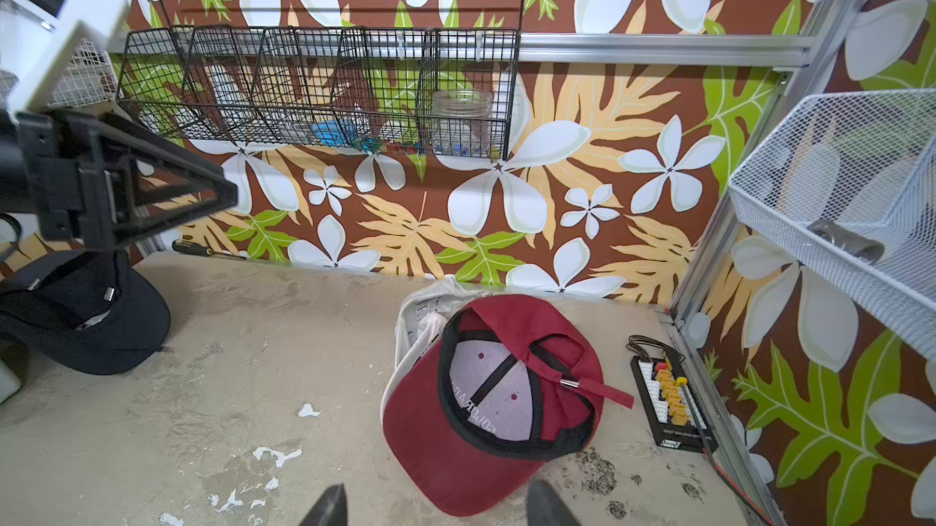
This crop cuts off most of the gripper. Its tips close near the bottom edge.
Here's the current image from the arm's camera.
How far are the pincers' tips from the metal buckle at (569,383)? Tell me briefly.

The gap is 35.0 centimetres.

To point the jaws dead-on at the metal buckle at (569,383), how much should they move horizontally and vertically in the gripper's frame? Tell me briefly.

It's 15.3 centimetres to the right and 17.1 centimetres down.

